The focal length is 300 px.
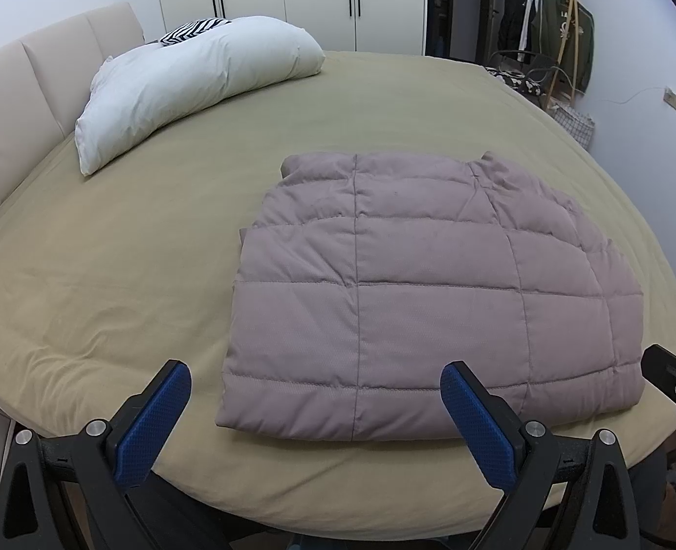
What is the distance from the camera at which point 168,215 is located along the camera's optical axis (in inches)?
15.43

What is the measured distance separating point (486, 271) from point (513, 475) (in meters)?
0.208

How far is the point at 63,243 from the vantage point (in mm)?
357

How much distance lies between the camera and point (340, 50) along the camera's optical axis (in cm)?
173.0

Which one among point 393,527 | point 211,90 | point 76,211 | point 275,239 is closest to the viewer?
point 393,527

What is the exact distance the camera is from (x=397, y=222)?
25.6 centimetres

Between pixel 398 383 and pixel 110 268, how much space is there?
1.249ft

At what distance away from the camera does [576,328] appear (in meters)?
0.205

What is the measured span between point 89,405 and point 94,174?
572 millimetres

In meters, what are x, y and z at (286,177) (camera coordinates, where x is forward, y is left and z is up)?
(0.314, 0.055, 0.106)

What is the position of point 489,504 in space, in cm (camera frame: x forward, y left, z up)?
(16.4, -12.3, -17.7)

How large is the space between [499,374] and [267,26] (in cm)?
103.1

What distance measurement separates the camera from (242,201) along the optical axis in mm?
409

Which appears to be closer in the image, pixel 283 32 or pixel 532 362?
pixel 532 362

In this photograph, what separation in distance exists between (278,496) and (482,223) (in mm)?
294

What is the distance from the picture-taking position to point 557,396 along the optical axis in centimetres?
17.9

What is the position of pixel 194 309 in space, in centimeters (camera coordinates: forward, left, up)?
(29.3, 15.0, -3.6)

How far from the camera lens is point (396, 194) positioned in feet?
0.917

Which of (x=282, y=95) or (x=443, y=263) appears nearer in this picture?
(x=443, y=263)

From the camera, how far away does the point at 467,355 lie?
0.196m

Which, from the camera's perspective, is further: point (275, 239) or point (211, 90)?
point (211, 90)

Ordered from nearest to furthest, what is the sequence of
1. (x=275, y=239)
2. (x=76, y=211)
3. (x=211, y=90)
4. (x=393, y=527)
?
(x=393, y=527) → (x=275, y=239) → (x=76, y=211) → (x=211, y=90)

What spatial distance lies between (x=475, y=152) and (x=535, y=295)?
1.296 feet
